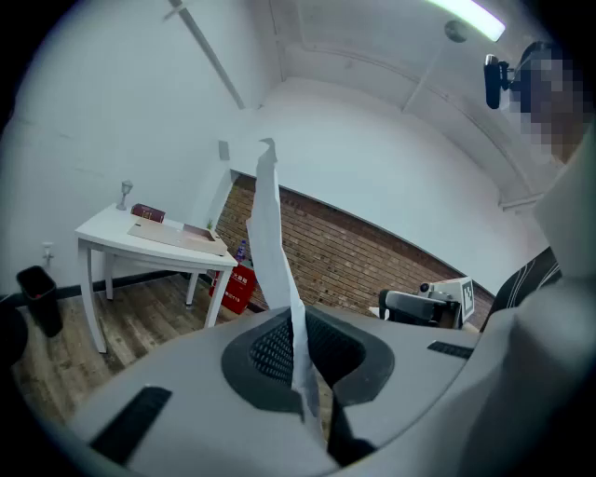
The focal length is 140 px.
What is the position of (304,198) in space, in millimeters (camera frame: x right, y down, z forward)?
(49, -403, 1409)

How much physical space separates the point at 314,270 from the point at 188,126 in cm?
174.8

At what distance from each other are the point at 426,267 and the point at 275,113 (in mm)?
2467

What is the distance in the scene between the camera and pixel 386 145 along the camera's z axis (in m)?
1.175

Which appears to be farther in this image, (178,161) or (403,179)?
(403,179)

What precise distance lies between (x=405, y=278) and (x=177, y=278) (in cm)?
252.6

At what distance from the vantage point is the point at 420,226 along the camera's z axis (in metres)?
1.137

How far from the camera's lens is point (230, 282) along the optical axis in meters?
1.293

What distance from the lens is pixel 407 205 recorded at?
1154 mm

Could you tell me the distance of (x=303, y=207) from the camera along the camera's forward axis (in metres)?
1.410

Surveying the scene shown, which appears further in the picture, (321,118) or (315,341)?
(321,118)

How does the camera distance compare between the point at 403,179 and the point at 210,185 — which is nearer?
the point at 403,179

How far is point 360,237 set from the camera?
4.392 feet

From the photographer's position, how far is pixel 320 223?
1.387 m

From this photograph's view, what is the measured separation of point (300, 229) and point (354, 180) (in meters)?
0.708

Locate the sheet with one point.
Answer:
(273, 243)

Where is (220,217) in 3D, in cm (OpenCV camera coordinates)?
(-92.4, -24.2, 151.2)

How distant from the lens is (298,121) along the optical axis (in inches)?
50.09
